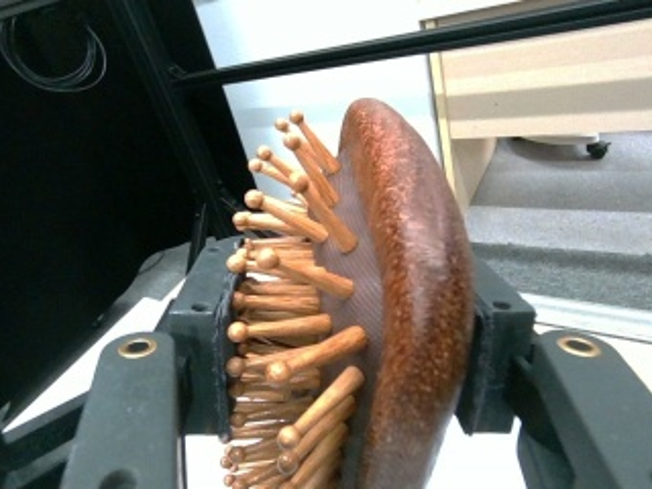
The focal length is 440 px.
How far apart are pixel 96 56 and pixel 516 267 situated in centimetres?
138.4

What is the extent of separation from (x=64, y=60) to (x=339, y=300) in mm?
1454

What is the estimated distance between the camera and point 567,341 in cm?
7.7

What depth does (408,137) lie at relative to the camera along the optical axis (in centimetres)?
8.3

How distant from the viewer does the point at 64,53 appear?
1.206m

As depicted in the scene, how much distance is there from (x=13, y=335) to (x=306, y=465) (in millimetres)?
1436

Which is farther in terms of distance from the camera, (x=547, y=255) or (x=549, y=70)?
(x=547, y=255)

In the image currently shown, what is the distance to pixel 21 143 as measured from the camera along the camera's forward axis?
1.148 metres

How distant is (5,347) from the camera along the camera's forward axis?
3.857 feet

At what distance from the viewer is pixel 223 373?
3.13 inches

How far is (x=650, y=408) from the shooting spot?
0.206 feet

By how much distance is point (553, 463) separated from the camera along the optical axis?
2.81 inches

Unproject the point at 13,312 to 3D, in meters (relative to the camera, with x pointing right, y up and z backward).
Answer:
(-0.884, -0.193, -1.183)

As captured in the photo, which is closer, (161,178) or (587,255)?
(587,255)

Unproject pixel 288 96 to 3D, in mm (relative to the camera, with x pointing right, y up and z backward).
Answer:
(-130, 502, -1497)

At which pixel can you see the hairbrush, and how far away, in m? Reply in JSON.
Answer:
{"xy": [394, 306], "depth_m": 0.069}

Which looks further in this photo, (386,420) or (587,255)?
(587,255)

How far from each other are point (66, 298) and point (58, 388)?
1014 millimetres
